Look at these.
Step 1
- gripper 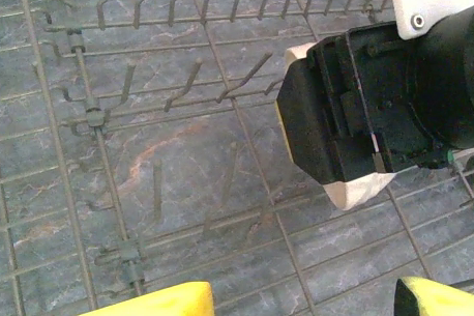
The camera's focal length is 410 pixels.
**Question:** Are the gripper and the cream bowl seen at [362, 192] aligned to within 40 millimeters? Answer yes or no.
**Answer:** no

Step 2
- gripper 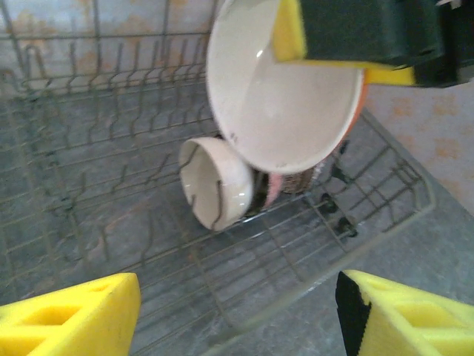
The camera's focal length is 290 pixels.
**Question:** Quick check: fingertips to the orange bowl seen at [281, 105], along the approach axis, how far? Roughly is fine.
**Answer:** 141 millimeters

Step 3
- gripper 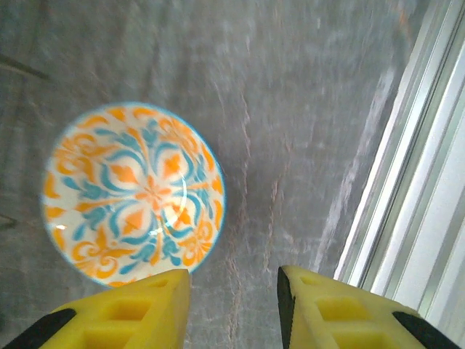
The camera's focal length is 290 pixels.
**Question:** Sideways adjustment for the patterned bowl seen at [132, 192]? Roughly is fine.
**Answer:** 80 millimeters to the left

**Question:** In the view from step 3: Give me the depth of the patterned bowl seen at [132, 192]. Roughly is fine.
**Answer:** 227 millimeters

